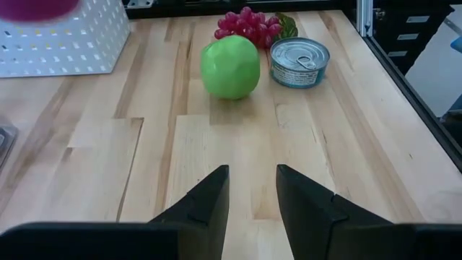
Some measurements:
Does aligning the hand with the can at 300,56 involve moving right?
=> Yes
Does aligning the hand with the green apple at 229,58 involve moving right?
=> No
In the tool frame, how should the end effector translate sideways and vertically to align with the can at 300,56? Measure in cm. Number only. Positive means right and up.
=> [8.8, 4.3]
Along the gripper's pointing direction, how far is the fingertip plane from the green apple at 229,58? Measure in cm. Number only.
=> 19.2
